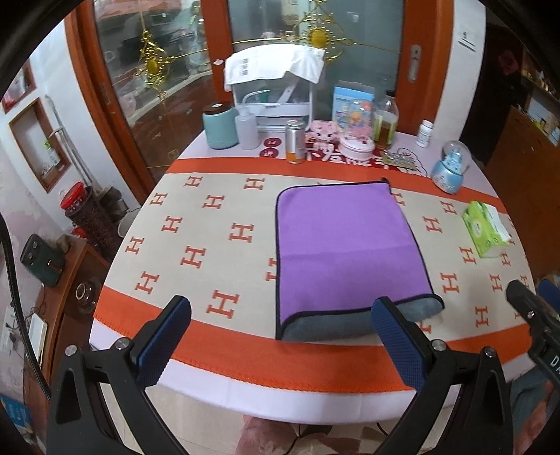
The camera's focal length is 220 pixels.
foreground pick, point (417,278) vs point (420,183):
point (417,278)
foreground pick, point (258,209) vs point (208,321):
point (208,321)
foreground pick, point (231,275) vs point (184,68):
point (231,275)
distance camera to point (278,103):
56.5 centimeters
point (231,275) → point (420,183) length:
54.2 centimeters
